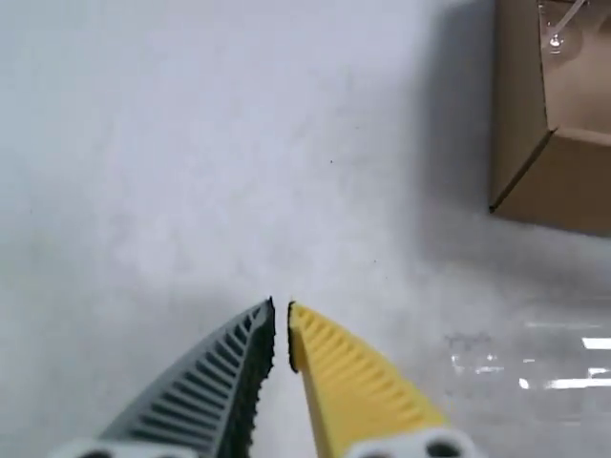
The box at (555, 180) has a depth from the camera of 16.8 centimeters.
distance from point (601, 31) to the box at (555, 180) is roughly 13.1 centimeters
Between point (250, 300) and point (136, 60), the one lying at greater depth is point (136, 60).
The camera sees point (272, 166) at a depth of 21.4 centimeters.
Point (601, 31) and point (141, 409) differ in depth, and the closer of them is point (141, 409).
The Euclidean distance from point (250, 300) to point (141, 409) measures 10.5 centimeters.
